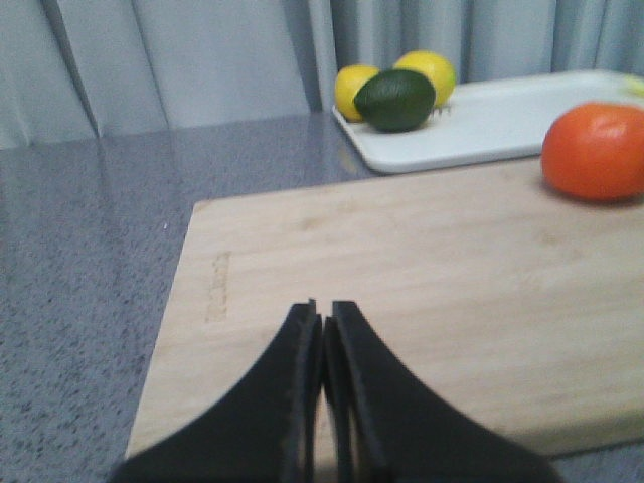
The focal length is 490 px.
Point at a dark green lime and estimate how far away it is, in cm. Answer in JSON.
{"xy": [394, 101], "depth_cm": 50.7}
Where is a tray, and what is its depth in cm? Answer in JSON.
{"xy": [493, 120], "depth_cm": 55.3}
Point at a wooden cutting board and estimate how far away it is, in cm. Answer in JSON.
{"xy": [501, 286], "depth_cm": 24.0}
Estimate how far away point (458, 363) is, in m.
0.194
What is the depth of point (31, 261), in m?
0.344
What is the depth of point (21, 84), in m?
0.599
